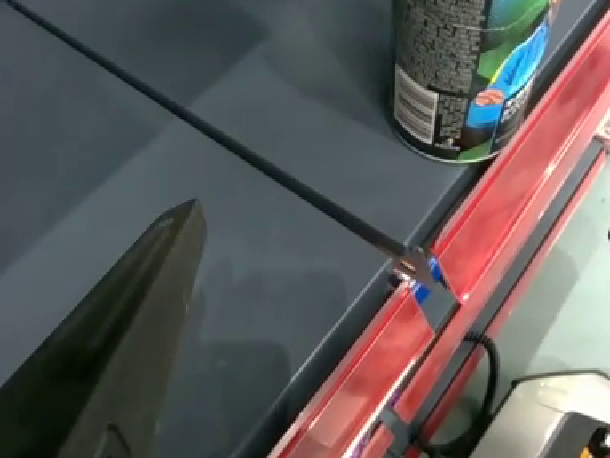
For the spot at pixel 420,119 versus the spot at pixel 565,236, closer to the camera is the spot at pixel 420,119.
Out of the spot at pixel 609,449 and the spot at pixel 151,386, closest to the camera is the spot at pixel 151,386.
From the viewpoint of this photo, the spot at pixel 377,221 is 23.5 centimeters away.
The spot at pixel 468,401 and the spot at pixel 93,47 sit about 90.1 centimeters from each other.
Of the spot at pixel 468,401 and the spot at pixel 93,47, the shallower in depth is the spot at pixel 93,47.
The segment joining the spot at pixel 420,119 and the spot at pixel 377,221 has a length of 4.9 centimeters.
